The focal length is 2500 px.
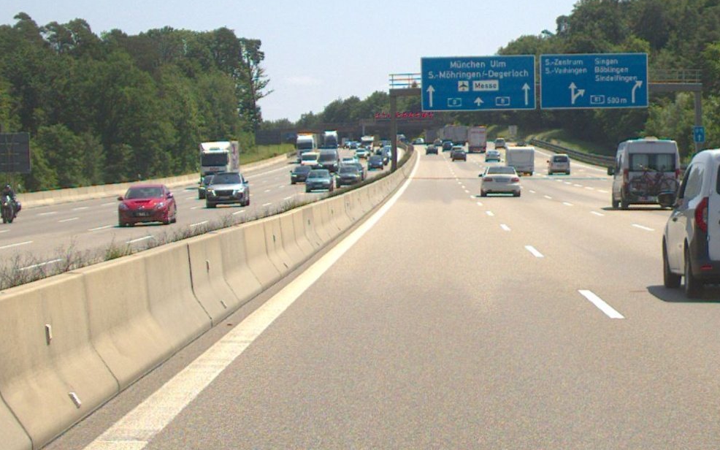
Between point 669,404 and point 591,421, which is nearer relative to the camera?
point 591,421

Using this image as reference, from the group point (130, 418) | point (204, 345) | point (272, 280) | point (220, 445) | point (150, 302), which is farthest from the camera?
point (272, 280)

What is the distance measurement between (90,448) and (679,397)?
16.0 ft

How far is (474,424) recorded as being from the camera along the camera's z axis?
1497cm

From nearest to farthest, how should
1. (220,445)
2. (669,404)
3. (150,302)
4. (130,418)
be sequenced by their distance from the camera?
(220,445) < (130,418) < (669,404) < (150,302)

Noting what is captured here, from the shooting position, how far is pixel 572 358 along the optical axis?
20123 millimetres

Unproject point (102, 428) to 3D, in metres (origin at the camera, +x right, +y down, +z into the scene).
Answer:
(-1.50, 1.17, 14.65)

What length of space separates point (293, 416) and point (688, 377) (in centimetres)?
425

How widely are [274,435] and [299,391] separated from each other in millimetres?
2838

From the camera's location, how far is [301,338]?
22.2 m

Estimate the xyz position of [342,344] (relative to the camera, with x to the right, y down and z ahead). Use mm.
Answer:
(-148, 1016, 21474)

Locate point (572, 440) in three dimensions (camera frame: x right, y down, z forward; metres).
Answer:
(1.21, 1.22, 14.21)

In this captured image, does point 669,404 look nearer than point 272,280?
Yes

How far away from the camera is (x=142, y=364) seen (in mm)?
17323

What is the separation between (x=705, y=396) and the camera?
1694 cm

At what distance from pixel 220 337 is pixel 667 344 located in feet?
12.9

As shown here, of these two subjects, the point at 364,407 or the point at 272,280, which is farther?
the point at 272,280

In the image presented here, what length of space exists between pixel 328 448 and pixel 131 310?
14.4 ft

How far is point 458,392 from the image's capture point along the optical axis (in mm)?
17191

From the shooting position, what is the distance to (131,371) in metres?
16.7

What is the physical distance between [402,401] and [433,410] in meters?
0.53

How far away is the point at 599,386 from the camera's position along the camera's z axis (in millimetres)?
17652

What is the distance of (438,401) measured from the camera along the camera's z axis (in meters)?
16.5
